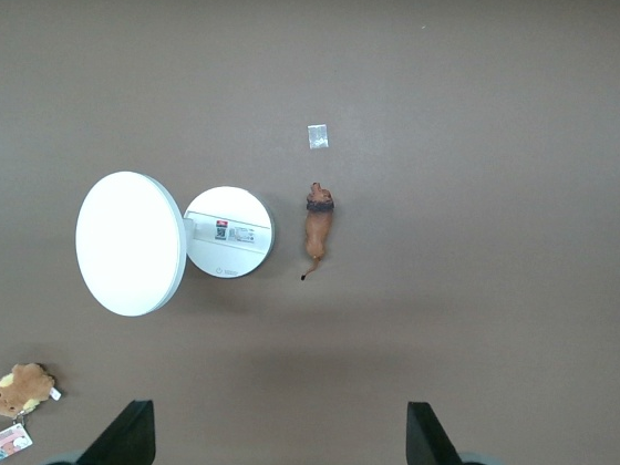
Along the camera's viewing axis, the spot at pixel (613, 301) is 567 mm out.
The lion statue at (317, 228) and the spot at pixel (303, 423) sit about 281 mm from each other.
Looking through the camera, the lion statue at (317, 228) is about 525 mm away.
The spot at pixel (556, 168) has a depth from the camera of 561 mm.
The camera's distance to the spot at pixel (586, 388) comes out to 573 mm.
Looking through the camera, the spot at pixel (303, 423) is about 590 mm away.
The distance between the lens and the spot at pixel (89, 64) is 575 mm.
